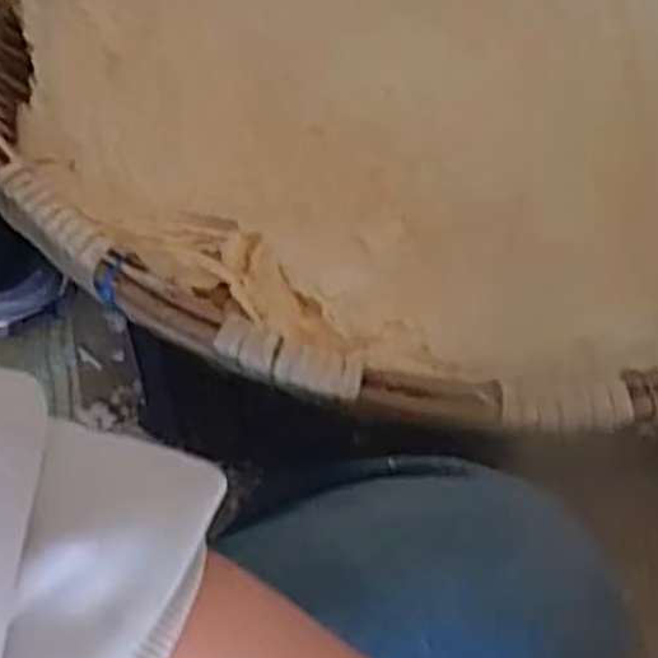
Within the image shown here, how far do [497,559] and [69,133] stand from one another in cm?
40.0

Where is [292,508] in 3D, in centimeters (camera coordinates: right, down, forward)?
(-1.7, 8.1, 44.3)

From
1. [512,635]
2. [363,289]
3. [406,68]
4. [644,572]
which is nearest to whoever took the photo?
[512,635]

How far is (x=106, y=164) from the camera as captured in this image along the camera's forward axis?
2.096ft

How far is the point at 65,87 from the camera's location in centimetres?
64.3

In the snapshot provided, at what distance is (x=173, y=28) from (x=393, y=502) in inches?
16.71

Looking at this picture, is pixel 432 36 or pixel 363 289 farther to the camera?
pixel 432 36

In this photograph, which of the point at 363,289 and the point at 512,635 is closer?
the point at 512,635

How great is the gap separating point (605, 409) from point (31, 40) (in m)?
0.434

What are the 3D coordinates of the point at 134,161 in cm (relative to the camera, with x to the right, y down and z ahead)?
(-12.9, -11.1, 64.7)

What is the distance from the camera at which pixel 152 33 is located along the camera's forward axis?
0.696 metres

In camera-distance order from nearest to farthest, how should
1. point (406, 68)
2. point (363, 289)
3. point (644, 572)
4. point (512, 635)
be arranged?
point (512, 635) < point (363, 289) < point (406, 68) < point (644, 572)

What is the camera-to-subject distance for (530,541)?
394 mm

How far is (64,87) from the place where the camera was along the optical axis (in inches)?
25.30

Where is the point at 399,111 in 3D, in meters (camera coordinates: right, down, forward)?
(0.047, -0.147, 0.665)

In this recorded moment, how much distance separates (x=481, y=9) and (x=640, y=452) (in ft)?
1.413

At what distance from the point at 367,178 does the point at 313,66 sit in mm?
94

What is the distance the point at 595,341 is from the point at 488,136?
17.9cm

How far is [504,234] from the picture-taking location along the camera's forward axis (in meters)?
0.650

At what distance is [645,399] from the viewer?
1.565 ft

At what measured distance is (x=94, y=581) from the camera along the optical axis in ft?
0.764

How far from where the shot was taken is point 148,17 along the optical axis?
0.701 metres

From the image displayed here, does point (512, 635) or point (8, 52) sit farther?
point (8, 52)
